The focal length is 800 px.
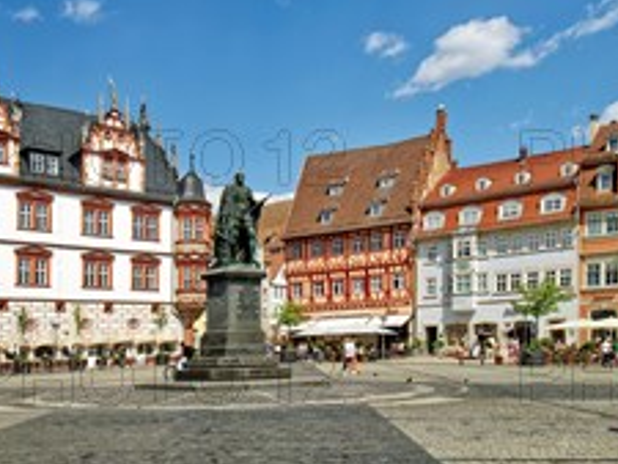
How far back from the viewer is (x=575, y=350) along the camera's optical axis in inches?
1436

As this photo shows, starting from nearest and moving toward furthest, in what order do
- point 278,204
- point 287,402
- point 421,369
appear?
1. point 287,402
2. point 421,369
3. point 278,204

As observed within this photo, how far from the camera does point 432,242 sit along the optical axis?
51606 millimetres

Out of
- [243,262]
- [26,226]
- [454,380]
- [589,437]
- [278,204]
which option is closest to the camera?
[589,437]

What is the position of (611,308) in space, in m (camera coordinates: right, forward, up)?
(15.80, 44.08, -4.08)

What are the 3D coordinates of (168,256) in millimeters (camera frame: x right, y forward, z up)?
(-8582, 48141, -1517)

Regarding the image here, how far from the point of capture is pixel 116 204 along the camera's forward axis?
45.9 metres

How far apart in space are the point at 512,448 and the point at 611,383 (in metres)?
16.1

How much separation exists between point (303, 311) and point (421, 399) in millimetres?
37680

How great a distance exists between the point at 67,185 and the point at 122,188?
385 centimetres

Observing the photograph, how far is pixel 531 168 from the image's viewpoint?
163 feet

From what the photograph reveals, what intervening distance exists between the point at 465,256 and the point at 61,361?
80.7 feet

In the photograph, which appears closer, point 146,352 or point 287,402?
point 287,402

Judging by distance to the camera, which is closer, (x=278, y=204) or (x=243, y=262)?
(x=243, y=262)

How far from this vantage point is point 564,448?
10.6m

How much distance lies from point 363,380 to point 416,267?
90.3 feet

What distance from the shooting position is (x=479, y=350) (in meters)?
47.2

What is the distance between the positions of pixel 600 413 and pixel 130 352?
3389 cm

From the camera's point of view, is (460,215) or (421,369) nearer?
(421,369)

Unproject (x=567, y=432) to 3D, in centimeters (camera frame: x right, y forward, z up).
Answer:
(380, 1235, -299)

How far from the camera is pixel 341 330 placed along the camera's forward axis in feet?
173

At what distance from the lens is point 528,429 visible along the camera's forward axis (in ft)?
41.6

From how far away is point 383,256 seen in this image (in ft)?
178
